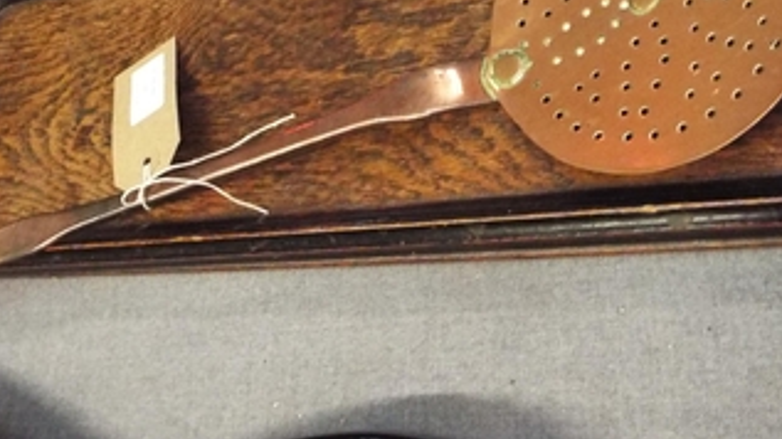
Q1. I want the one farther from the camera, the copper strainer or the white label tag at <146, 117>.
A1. the white label tag

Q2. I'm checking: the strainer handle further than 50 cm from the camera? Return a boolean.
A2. true

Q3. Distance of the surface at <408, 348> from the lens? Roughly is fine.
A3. 86 cm

